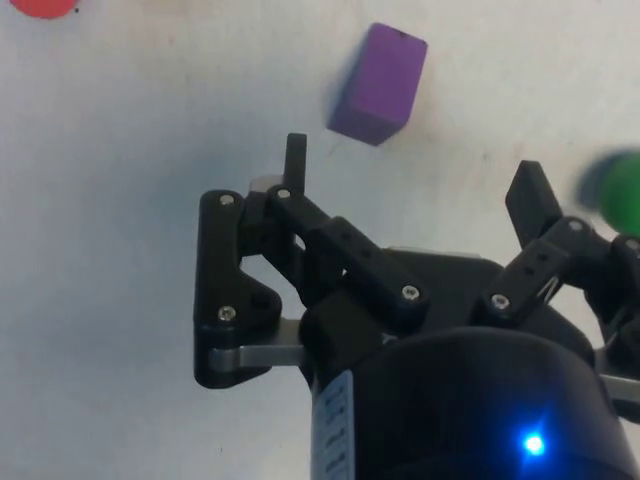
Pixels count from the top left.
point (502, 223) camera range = 35.3 centimeters
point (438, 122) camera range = 31.4 centimeters
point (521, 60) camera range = 29.5 centimeters
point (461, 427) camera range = 10.3 centimeters
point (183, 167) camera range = 33.2 centimeters
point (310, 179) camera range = 33.6 centimeters
